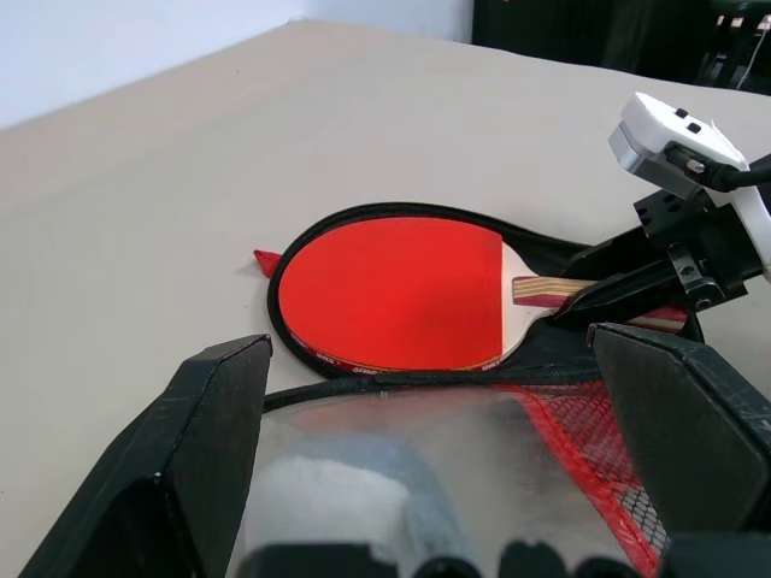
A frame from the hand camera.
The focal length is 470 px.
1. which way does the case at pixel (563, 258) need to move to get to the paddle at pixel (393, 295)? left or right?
left
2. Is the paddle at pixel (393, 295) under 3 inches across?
no
